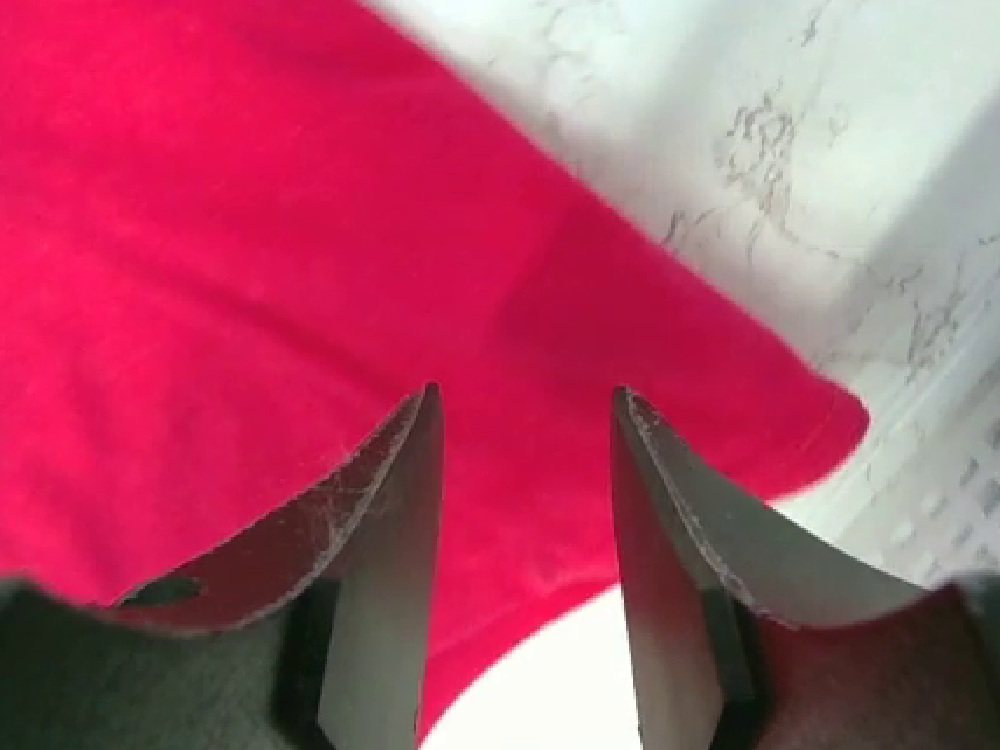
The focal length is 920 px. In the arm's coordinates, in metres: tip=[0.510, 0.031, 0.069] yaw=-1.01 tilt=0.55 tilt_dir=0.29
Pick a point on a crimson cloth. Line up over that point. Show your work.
Crimson cloth: pixel (148, 216)
Where the gripper would land: (487, 309)
Offset right in the picture ≈ -0.066 m
Offset up in the picture ≈ 0.023 m
Picture right, in the arm's axes = (cos(yaw), sin(yaw)) = (cos(-1.01), sin(-1.01)) = (0.532, -0.847)
Picture up, in the arm's axes = (-sin(yaw), cos(yaw)) = (0.847, 0.532)
Move = offset right × picture right + offset up × picture up = -0.066 × (0.532, -0.847) + 0.023 × (0.847, 0.532) = (-0.016, 0.068) m
Target = tip + move = (0.510, 0.031) + (-0.016, 0.068) = (0.494, 0.099) m
Distance to move = √((-0.016)² + 0.068²) = 0.070 m
Already lined up (within 0.02 m)? 0.070 ≥ 0.02, so no
